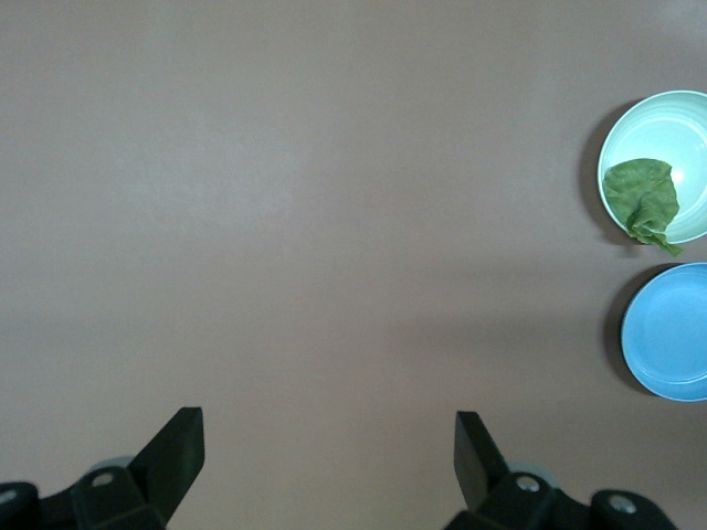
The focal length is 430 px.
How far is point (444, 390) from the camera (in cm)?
62.2
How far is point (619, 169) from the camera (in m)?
0.576
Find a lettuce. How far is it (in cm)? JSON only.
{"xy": [639, 188], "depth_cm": 57.8}
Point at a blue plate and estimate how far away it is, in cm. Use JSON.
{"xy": [664, 330], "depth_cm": 60.4}
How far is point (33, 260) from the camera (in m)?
0.604
